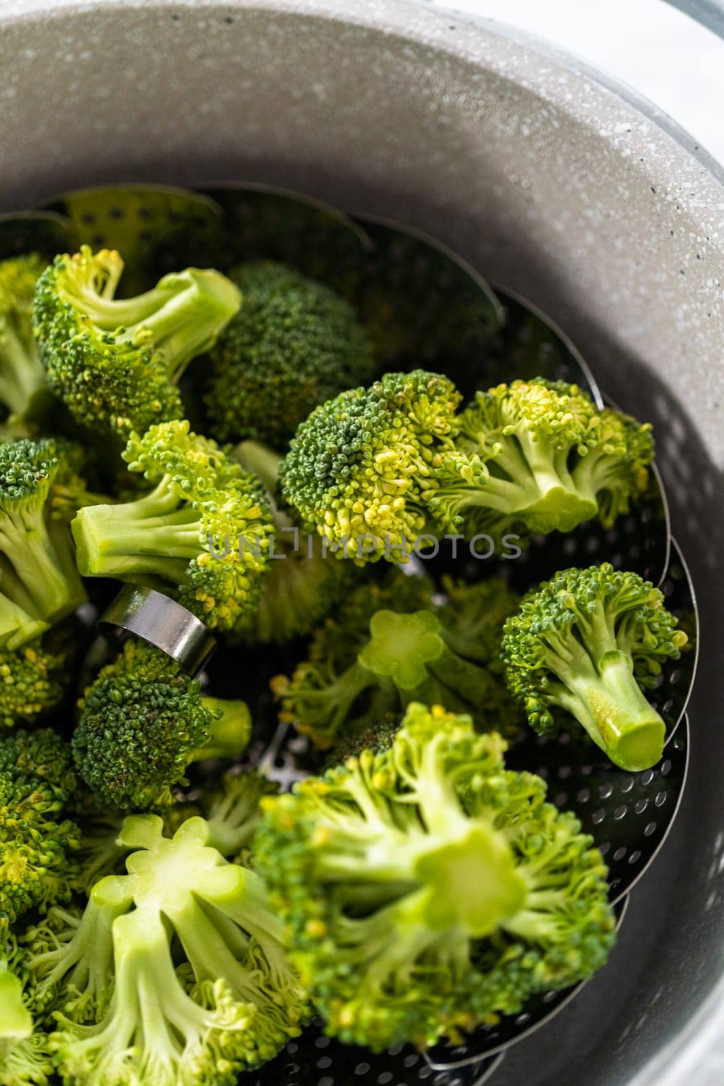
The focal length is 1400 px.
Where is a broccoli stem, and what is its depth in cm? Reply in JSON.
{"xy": [138, 537], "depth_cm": 31.3}
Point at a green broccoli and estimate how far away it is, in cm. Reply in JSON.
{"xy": [431, 886], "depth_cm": 26.0}
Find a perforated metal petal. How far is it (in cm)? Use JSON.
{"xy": [144, 228], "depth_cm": 35.9}
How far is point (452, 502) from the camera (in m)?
0.315
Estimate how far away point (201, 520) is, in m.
0.313
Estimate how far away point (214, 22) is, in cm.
32.8
